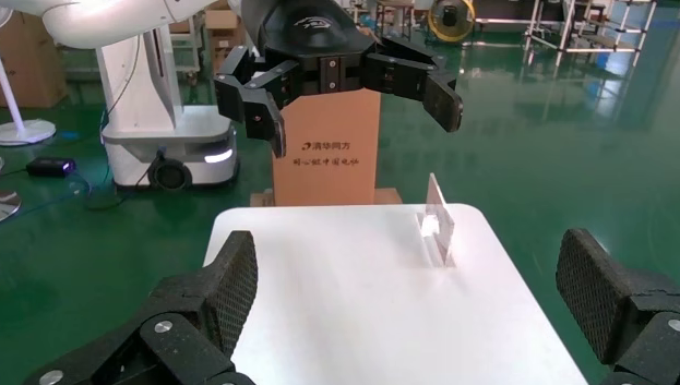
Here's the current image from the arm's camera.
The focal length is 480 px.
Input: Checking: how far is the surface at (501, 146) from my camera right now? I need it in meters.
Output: 3.179 m
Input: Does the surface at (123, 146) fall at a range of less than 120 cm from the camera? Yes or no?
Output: No
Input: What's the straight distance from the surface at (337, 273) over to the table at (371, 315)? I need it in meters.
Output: 0.123 m
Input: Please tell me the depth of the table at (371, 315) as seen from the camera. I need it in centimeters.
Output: 76.6 cm
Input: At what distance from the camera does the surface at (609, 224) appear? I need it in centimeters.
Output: 236.0 cm
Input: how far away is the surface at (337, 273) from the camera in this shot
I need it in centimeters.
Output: 86.2 cm
